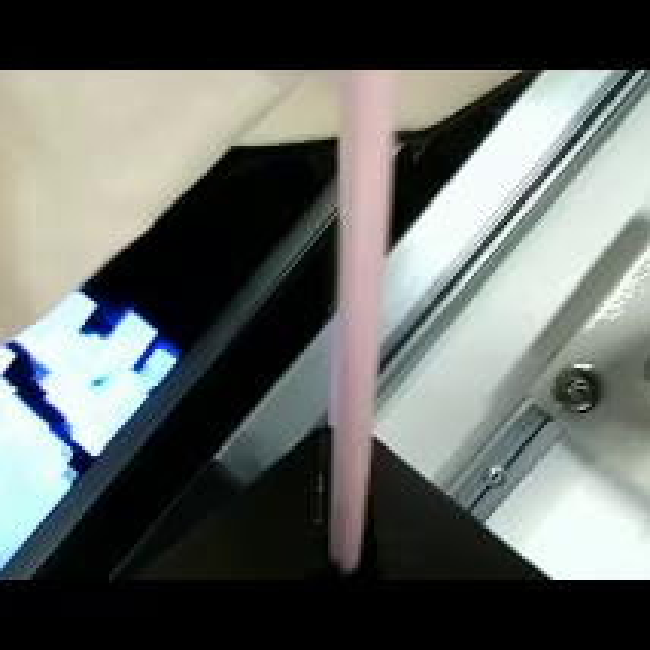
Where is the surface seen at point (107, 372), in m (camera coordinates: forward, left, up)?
(0.318, 0.095, -0.021)

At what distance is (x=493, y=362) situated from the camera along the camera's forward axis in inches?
12.12

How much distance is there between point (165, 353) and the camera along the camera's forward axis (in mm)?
319

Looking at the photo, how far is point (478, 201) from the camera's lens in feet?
1.02

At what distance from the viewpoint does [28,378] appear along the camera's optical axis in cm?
31.5

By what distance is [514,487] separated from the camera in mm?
310

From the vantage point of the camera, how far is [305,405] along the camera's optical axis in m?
0.32

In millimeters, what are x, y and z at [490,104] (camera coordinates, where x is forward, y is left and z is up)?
(308, -70, 93)

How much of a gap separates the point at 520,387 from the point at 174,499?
0.16m

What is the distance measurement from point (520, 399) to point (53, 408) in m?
0.20

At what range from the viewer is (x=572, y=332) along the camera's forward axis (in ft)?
0.97

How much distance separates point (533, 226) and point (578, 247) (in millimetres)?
21

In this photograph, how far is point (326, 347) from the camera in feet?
1.04

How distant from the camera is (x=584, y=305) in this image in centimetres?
30.2

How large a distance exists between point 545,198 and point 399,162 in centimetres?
6.3

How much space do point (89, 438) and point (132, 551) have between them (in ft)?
0.18

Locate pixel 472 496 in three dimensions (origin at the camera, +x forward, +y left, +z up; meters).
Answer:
(0.310, -0.063, -0.073)

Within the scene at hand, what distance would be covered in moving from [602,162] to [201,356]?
0.19 meters
